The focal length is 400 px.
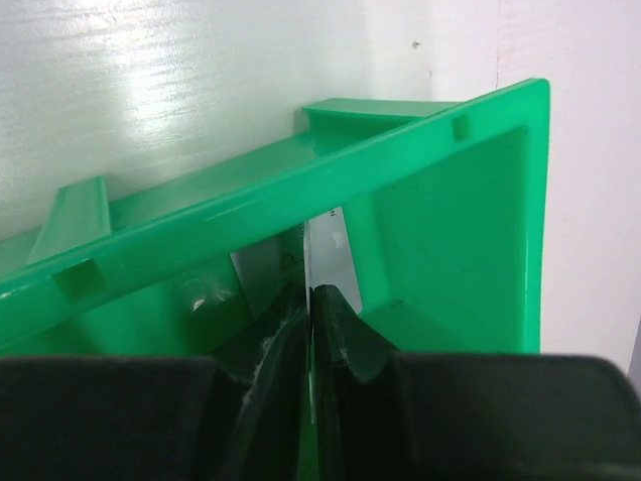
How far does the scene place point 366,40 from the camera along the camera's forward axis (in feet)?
0.493

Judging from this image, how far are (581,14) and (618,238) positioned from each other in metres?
0.201

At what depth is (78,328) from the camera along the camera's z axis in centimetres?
12.8

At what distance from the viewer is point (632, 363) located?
17.96 inches

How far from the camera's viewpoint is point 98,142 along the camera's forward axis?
0.120 m

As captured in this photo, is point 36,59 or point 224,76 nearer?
point 36,59

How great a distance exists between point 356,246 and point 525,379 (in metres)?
0.153

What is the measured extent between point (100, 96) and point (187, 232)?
73 millimetres

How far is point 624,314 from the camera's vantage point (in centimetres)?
39.3

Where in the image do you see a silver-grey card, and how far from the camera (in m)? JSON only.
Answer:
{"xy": [325, 250], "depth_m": 0.174}

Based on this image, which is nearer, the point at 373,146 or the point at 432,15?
the point at 373,146

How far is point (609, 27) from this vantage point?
21.8 centimetres

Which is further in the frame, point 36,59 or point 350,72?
point 350,72

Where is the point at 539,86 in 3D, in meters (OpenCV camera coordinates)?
(0.059, -0.041, 0.104)

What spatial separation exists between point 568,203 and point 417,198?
0.169 metres

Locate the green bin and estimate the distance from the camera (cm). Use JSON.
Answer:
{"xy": [451, 200], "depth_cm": 14.0}

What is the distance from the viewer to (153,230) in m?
0.070

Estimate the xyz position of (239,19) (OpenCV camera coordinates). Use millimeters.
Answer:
(-27, -72, 126)

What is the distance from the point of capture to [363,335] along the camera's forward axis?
8.6cm
